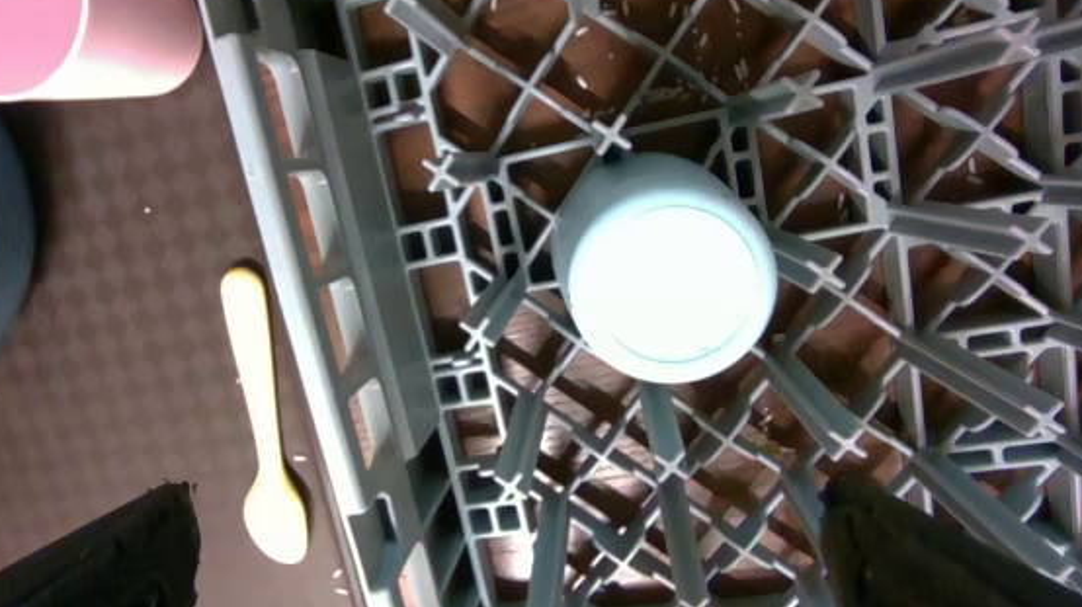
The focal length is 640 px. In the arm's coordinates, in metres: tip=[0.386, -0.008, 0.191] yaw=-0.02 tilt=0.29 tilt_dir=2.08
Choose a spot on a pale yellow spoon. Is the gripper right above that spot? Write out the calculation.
Pale yellow spoon: pixel (274, 512)
Where the gripper would land: (563, 305)
Error right in the picture ≈ -0.147 m
Error up in the picture ≈ -0.115 m
Picture right, in the arm's axes = (cos(yaw), sin(yaw)) = (cos(-0.02), sin(-0.02)) = (1.000, -0.020)
Picture up, in the arm's axes = (-sin(yaw), cos(yaw)) = (0.020, 1.000)
Move = error right × picture right + error up × picture up = -0.147 × (1.000, -0.020) + (-0.115) × (0.020, 1.000) = (-0.149, -0.112) m
New position = tip + move = (0.386, -0.008) + (-0.149, -0.112) = (0.237, -0.120) m
Distance to move = √((-0.149)² + (-0.112)²) = 0.186 m
Lined up (within 0.02 m)? 0.186 ≥ 0.02, so no
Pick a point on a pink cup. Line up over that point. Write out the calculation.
Pink cup: pixel (36, 26)
Where the gripper would land: (563, 305)
Error right in the picture ≈ -0.205 m
Error up in the picture ≈ 0.113 m
Picture right, in the arm's axes = (cos(yaw), sin(yaw)) = (cos(-0.02), sin(-0.02)) = (1.000, -0.020)
Picture up, in the arm's axes = (-sin(yaw), cos(yaw)) = (0.020, 1.000)
Move = error right × picture right + error up × picture up = -0.205 × (1.000, -0.020) + 0.113 × (0.020, 1.000) = (-0.203, 0.117) m
New position = tip + move = (0.386, -0.008) + (-0.203, 0.117) = (0.183, 0.109) m
Distance to move = √((-0.203)² + 0.117²) = 0.234 m
Lined up before the move (within 0.02 m)? 0.234 ≥ 0.02, so no
